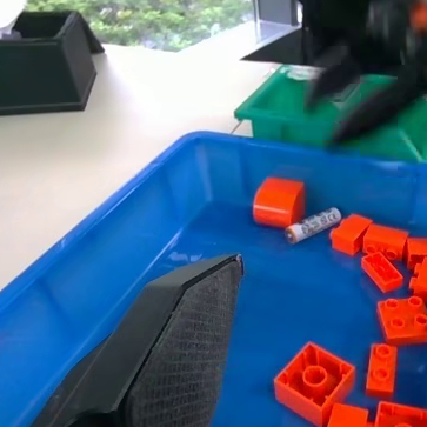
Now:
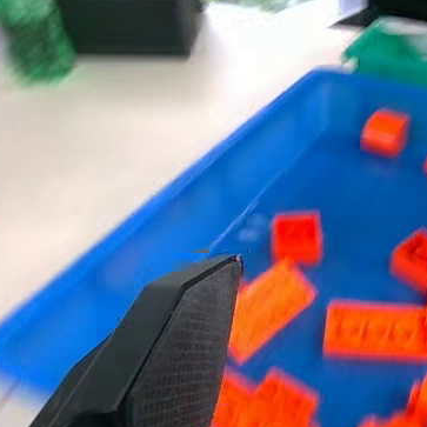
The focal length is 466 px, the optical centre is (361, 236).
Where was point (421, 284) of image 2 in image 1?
[317, 416]
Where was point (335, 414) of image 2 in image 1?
out of view
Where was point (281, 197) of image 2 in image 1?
hidden
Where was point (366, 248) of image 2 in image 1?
[252, 366]
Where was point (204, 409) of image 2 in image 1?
on the gripper
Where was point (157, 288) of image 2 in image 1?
on the gripper
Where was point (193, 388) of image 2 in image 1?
on the gripper
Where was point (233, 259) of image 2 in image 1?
on the gripper
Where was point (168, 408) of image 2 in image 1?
on the gripper
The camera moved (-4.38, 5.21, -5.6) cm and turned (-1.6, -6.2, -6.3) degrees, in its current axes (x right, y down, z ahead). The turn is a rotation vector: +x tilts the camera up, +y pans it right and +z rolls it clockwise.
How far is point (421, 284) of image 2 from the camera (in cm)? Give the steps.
In image 1: (317, 416)
Lens distortion: small
Without the rotation = (317, 416) rotated by (1.6, 6.2, 6.3) degrees = (349, 397)
Parallax in y = 397 - 284 = 113 px
Pixels from centre = 397 - 236 = 161 px
Depth = (focal length * move down - pixels from centre * move ahead) / parallax = (466 * 5.21 - 161 * (-5.6)) / 113 = (2427.86 - (-901.6)) / 113 = 3329.46 / 113 = 29.5 cm
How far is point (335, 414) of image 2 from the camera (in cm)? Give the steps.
In image 1: out of view, so can't triangulate
Depth ~ 23.1 cm
